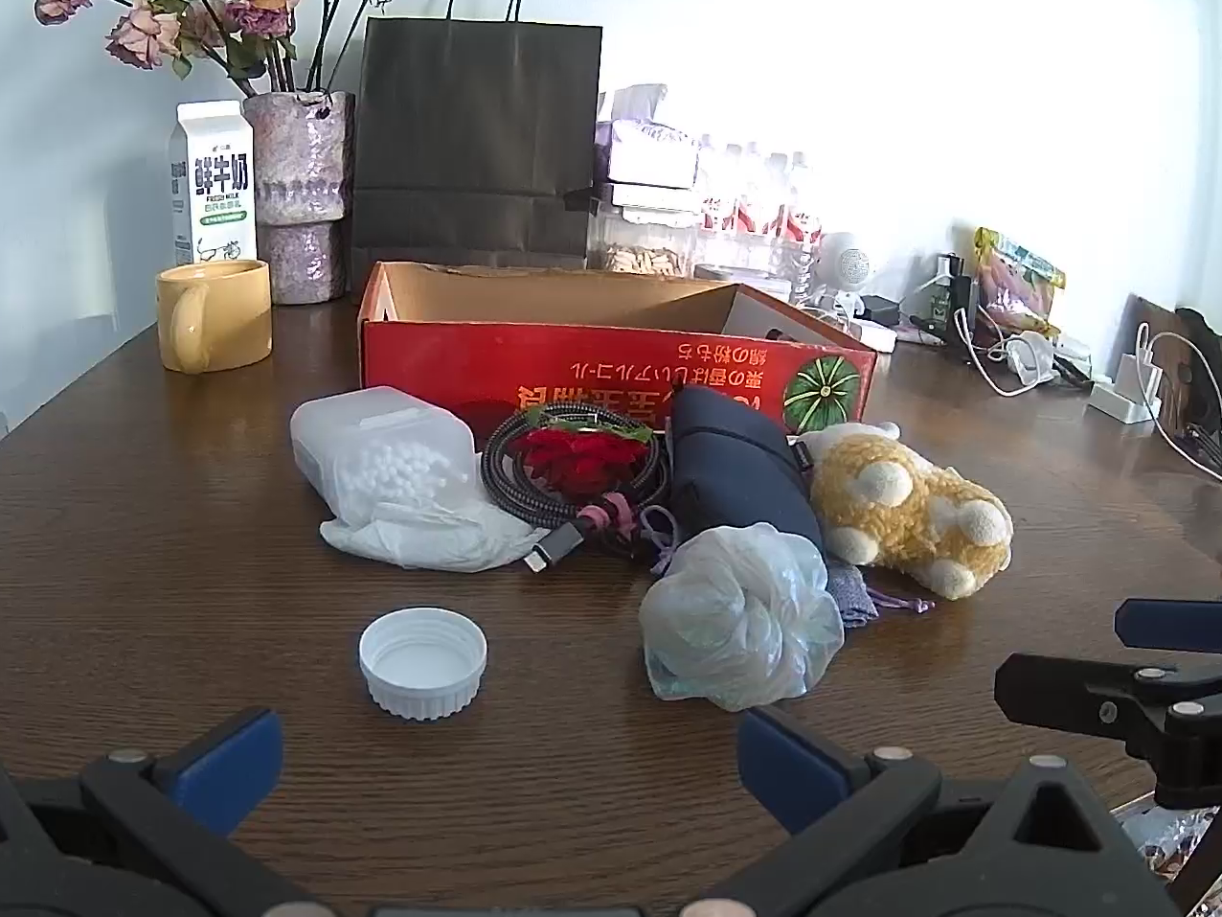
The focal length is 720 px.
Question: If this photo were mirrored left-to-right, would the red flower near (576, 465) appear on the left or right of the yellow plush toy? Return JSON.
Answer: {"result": "right"}

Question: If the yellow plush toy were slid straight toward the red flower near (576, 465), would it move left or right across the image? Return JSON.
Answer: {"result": "left"}

